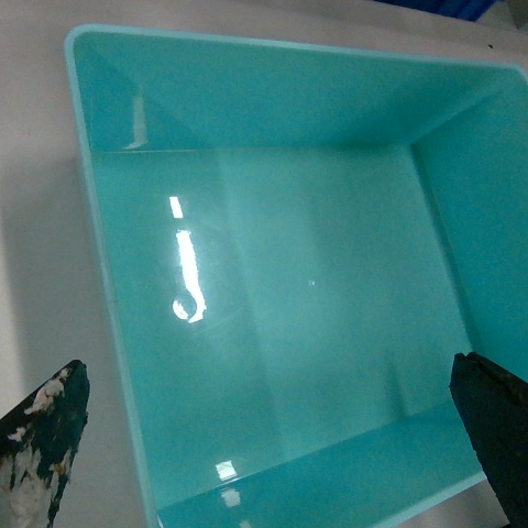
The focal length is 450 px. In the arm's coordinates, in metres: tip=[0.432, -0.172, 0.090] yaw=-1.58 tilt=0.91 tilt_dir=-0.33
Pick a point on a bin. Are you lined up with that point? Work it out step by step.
Bin: pixel (293, 286)
Spot straight below the gripper: (141, 402)
Error right in the image ≈ 0.103 m
Error up in the image ≈ 0.077 m
Image right, in the arm's axes = (cos(yaw), sin(yaw)) = (cos(-1.58), sin(-1.58)) = (-0.009, -1.000)
Image up, in the arm's axes = (-sin(yaw), cos(yaw)) = (1.000, -0.009)
Move = error right * image right + error up * image up = 0.103 * (-0.009, -1.000) + 0.077 * (1.000, -0.009) = (0.076, -0.104) m
New position = tip + move = (0.432, -0.172) + (0.076, -0.104) = (0.508, -0.276) m
Distance to move = sqrt(0.076^2 + (-0.104)^2) = 0.129 m
Lined up (within 0.02 m)? 0.129 >= 0.02, so no
